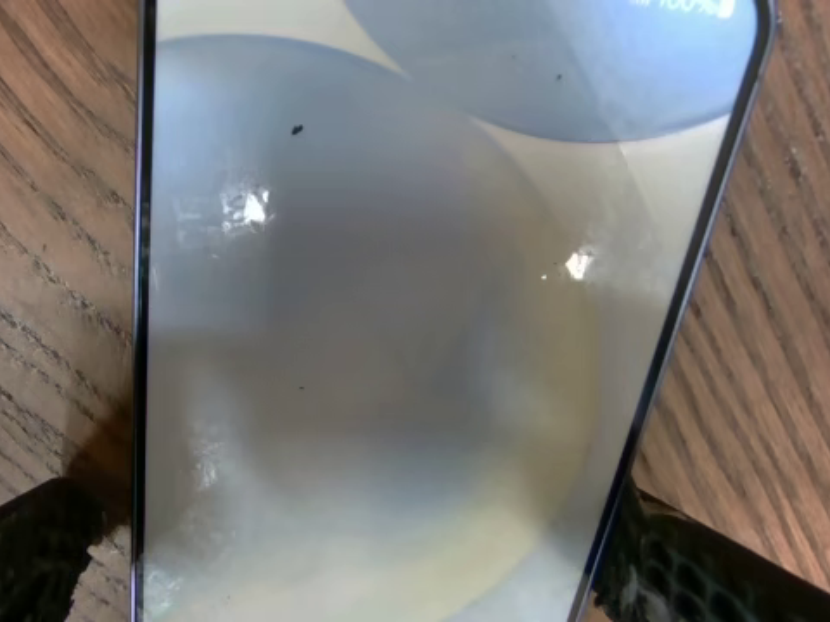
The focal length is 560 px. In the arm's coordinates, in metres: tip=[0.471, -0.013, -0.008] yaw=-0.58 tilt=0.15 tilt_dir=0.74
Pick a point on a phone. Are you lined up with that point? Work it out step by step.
Phone: pixel (436, 165)
Going straight down, the gripper lands at: (341, 504)
Offset right in the image ≈ 0.013 m
Offset up in the image ≈ 0.057 m
Image right, in the arm's axes = (cos(yaw), sin(yaw)) = (cos(-0.58), sin(-0.58)) = (0.836, -0.548)
Image up, in the arm's axes = (-sin(yaw), cos(yaw)) = (0.548, 0.836)
Move = offset right * image right + offset up * image up = 0.013 * (0.836, -0.548) + 0.057 * (0.548, 0.836) = (0.042, 0.041) m
Target = tip + move = (0.471, -0.013) + (0.042, 0.041) = (0.513, 0.028) m
Length of the move = sqrt(0.042^2 + 0.041^2) = 0.059 m
Lined up (within 0.02 m)? 0.059 >= 0.02, so no
